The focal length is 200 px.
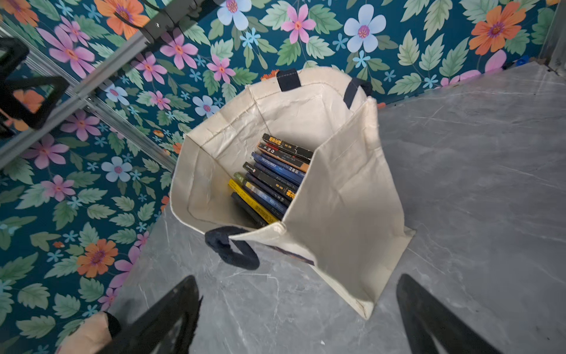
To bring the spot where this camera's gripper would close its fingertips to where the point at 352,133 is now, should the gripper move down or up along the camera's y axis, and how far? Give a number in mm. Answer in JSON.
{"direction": "up", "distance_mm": 86}

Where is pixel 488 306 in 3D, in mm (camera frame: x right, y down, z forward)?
(243, 154, 244)

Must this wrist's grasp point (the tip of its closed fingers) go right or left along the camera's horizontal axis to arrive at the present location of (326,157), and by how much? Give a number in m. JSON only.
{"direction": "right", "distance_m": 0.032}

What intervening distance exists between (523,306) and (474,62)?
468 millimetres

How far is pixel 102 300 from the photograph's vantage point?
62.3cm

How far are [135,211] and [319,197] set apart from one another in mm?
818

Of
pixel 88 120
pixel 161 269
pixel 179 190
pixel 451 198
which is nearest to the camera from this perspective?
pixel 179 190

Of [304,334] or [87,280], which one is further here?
[87,280]

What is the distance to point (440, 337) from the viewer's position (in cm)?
6.4

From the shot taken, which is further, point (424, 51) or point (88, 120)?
point (88, 120)

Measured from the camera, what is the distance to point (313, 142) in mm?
395

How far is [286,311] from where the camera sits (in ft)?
1.145

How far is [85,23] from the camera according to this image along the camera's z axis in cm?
48.0

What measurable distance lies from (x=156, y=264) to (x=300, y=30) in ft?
2.336

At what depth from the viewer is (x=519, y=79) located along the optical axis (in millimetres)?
403

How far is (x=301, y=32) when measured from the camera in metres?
0.449

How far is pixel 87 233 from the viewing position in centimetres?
61.8

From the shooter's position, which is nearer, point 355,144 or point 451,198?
point 355,144

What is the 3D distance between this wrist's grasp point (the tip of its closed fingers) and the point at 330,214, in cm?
11.7

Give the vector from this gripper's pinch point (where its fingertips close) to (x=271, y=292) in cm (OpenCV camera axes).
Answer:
(-3.8, 16.4, 28.6)

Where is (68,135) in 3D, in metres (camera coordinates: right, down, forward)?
(-0.686, -0.107, 0.610)

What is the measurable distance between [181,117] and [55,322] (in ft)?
2.071

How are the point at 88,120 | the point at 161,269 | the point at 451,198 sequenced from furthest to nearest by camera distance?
the point at 88,120
the point at 161,269
the point at 451,198

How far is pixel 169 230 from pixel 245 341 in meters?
0.466

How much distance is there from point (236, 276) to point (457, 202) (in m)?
0.442

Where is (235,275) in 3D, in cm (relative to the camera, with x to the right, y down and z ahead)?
(-12.2, 21.3, 44.0)

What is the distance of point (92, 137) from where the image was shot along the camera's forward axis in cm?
65.8
